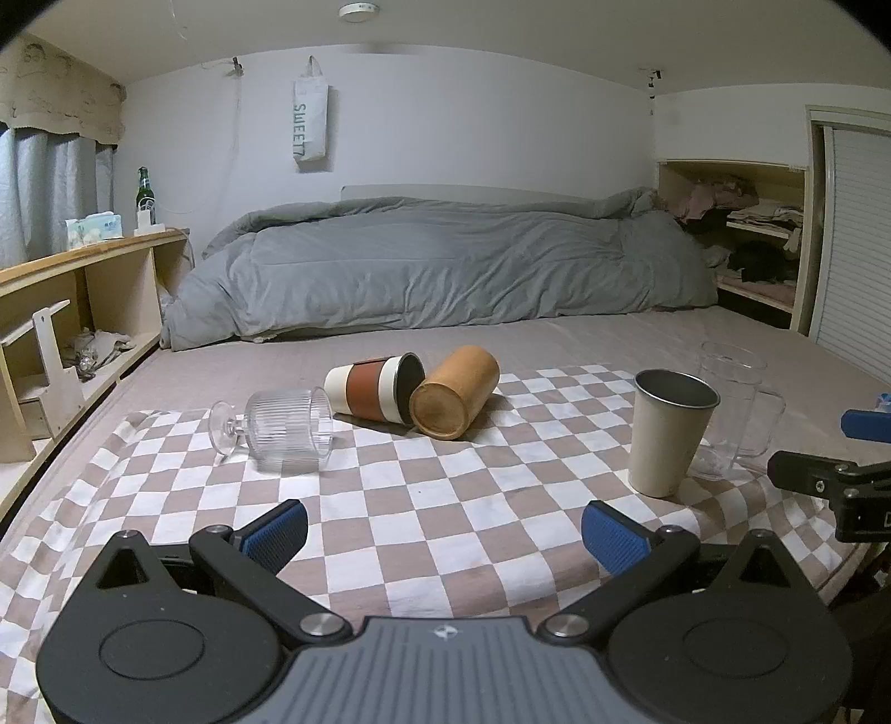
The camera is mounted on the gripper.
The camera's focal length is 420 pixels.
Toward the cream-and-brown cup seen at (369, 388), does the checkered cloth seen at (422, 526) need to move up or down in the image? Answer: Up.
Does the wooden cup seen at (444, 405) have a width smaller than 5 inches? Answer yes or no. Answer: Yes.
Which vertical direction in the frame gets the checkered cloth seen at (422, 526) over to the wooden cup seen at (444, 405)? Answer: Up.
